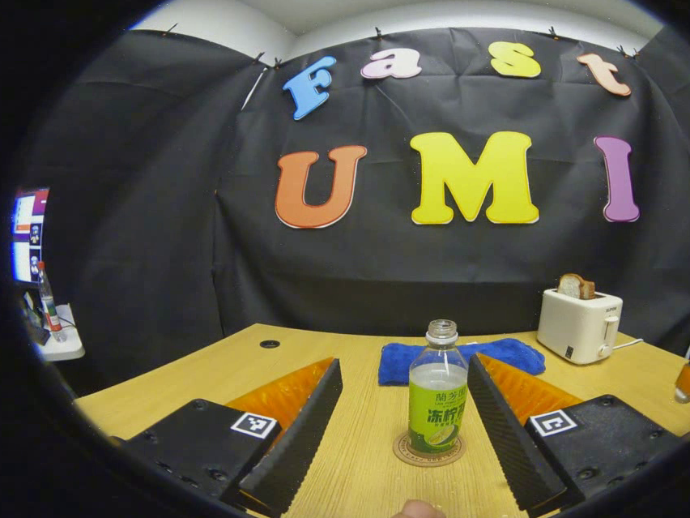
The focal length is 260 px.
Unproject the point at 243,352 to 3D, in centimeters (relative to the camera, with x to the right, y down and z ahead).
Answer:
(-24.8, 24.1, 53.2)

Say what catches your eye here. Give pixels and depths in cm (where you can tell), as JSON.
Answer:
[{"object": "water bottle", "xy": [436, 398]}, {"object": "round coaster", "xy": [404, 453]}, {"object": "wooden table", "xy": [226, 371], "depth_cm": 43.4}]

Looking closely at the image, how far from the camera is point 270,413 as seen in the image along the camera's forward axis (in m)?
0.09

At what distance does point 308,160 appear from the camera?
2.378 ft

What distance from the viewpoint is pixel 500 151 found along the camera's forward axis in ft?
1.73

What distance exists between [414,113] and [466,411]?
815mm

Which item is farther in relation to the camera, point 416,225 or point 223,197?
point 223,197

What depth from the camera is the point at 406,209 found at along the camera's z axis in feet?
2.04

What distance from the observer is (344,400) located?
1.158ft

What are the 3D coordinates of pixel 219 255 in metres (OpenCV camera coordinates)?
(-0.426, -0.009, 0.793)

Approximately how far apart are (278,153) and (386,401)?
2.703 ft

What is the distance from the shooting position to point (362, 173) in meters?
0.66

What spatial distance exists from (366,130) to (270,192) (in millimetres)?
356

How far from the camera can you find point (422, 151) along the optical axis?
606mm

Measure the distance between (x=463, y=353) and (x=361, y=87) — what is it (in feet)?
3.06

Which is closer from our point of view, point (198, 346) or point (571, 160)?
point (571, 160)

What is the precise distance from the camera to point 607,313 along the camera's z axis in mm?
270

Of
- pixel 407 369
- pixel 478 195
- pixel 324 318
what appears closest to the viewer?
pixel 407 369
